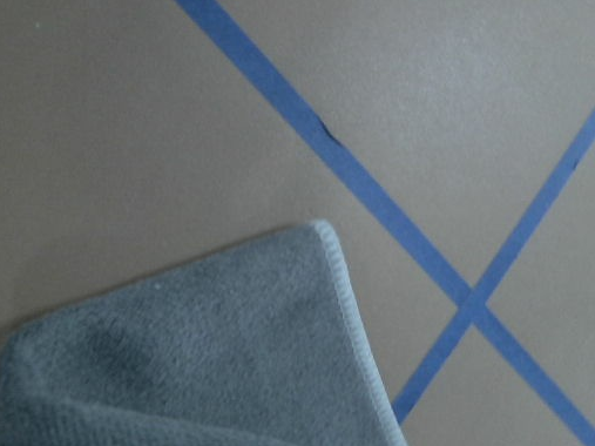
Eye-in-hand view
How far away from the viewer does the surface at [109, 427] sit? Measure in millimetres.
roughly 152mm
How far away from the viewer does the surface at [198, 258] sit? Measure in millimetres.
roughly 184mm
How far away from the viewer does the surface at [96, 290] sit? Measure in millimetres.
roughly 172mm
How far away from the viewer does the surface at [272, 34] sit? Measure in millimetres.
roughly 191mm
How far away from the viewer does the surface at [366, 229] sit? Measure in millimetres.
roughly 209mm
